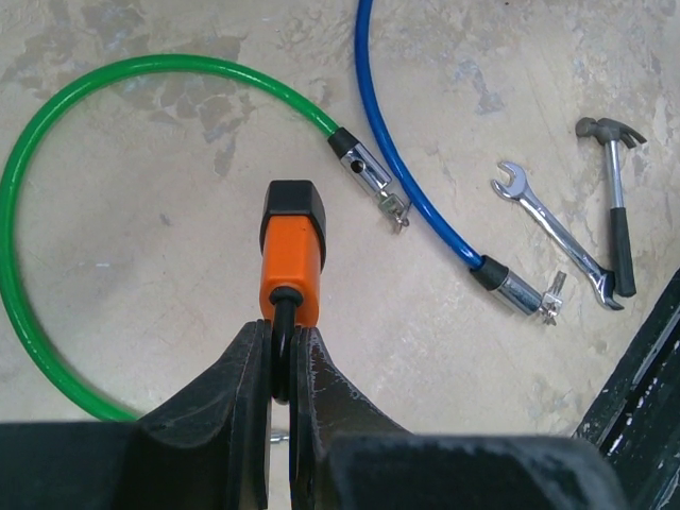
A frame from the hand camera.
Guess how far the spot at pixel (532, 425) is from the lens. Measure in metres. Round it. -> That's 0.40 metres.
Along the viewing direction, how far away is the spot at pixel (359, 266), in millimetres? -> Approximately 368 millimetres.
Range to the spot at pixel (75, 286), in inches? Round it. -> Approximately 12 inches.
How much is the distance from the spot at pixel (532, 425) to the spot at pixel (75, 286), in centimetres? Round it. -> About 38 centimetres.
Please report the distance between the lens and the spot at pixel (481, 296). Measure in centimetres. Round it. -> It's about 40 centimetres away.
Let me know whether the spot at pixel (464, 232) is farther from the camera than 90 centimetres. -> No.
